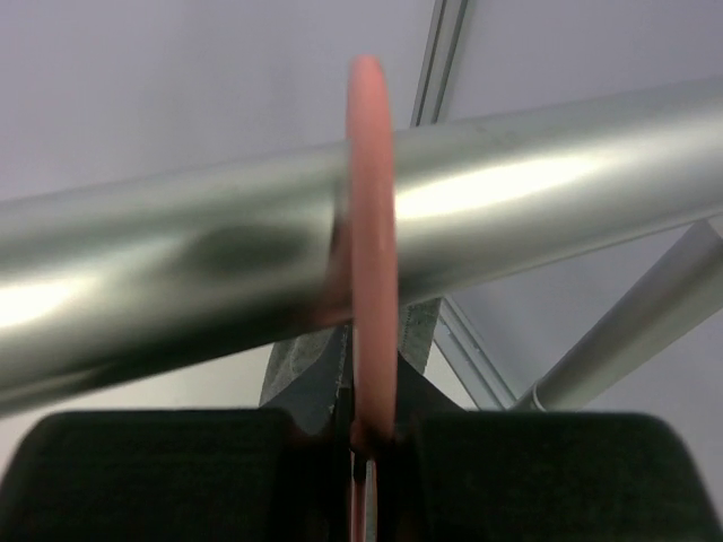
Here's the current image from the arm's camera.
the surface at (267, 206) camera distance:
8.1 cm.
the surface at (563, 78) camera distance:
40.4 cm.
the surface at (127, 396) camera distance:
53.6 cm.
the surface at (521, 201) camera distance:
9.2 cm.
